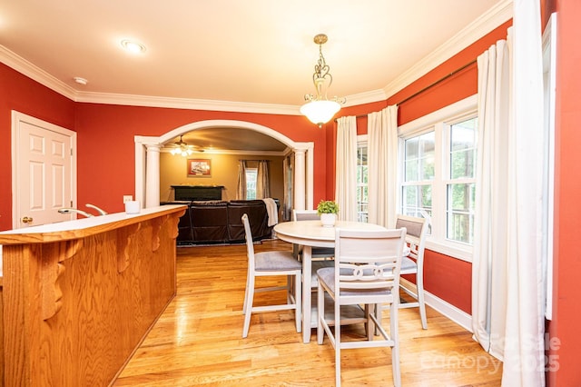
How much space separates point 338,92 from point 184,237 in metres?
4.10

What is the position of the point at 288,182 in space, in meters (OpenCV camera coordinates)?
(-0.08, -0.39, 8.55)

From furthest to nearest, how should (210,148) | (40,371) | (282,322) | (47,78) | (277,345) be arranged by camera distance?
(210,148), (47,78), (282,322), (277,345), (40,371)

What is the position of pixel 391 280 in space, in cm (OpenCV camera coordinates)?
(63, 54, 154)

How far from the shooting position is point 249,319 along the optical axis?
1.96 m

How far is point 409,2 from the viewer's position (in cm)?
179

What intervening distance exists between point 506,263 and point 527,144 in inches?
39.1

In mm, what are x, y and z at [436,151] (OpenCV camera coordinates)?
(1521, -441, 2572)

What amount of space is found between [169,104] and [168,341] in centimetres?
321

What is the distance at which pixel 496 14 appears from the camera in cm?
187

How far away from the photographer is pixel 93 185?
3562 mm

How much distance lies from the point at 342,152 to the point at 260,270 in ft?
7.49

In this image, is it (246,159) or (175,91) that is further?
(246,159)

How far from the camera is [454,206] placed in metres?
2.44

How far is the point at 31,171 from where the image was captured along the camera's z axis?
2.75 m

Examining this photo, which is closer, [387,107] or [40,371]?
[40,371]

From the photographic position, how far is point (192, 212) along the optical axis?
516cm

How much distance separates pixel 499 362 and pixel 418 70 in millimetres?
2733

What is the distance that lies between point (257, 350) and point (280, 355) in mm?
180

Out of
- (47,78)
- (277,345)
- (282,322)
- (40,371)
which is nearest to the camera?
(40,371)

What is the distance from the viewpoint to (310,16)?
76.3 inches

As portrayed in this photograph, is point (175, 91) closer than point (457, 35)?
No

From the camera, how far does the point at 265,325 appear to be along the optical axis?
7.04 feet
